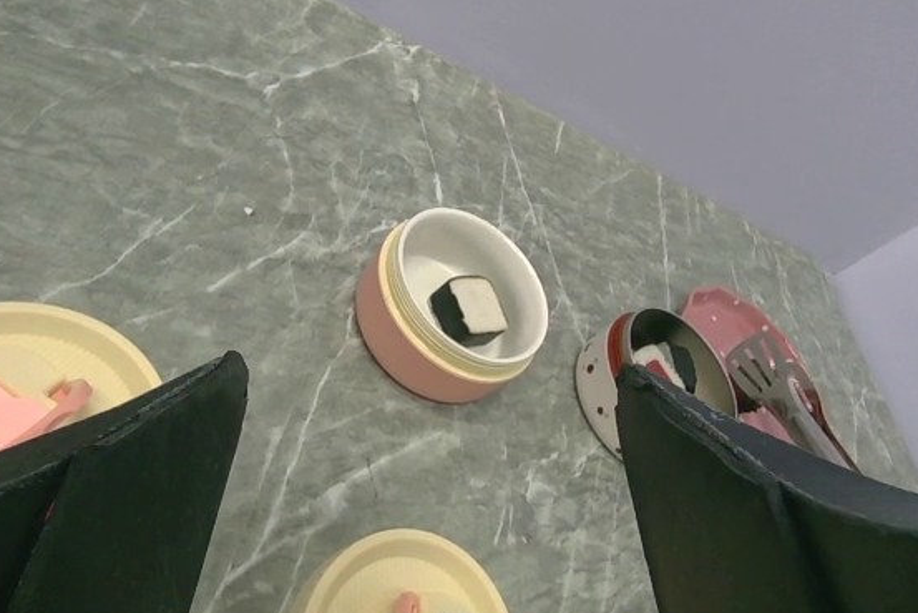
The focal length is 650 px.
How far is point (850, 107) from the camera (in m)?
0.708
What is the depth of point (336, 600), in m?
0.291
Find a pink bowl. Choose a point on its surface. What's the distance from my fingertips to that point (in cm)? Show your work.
Where the fingertips would meet: at (428, 374), depth ≈ 14.9 cm
Pink bowl: at (409, 343), depth ≈ 36.0 cm
Forward = object depth - fingertip depth = 36.0 - 14.9 = 21.1 cm
Right of the fingertips ≈ -1.9 cm
Down from the fingertips ≈ 0.8 cm
Total distance = √(forward² + right² + down²) = √(21.1² + (-1.9)² + 0.8²) = 21.2 cm
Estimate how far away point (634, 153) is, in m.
0.745
